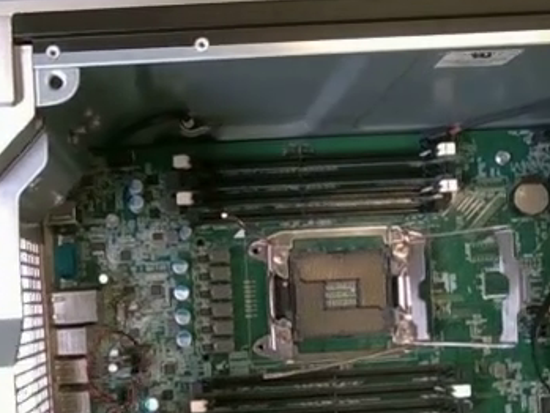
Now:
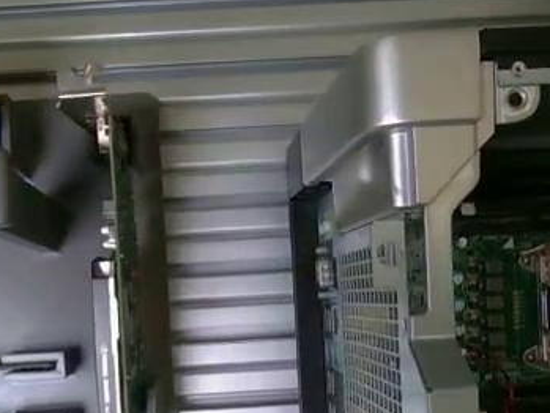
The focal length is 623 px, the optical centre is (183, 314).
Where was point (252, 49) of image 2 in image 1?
out of view
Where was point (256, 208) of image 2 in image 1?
out of view
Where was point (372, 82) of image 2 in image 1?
out of view
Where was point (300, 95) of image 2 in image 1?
hidden
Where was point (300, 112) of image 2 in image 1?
hidden
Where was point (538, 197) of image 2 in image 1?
[267, 187]
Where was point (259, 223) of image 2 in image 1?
hidden
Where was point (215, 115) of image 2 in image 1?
out of view
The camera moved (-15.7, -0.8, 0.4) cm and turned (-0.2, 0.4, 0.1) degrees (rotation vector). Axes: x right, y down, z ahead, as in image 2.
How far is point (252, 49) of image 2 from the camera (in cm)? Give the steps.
Same point in image 1: out of view, so can't triangulate
Estimated depth ≈ 37.0 cm
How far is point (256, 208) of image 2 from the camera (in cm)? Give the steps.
Same point in image 1: out of view, so can't triangulate
Estimated depth ≈ 37.2 cm
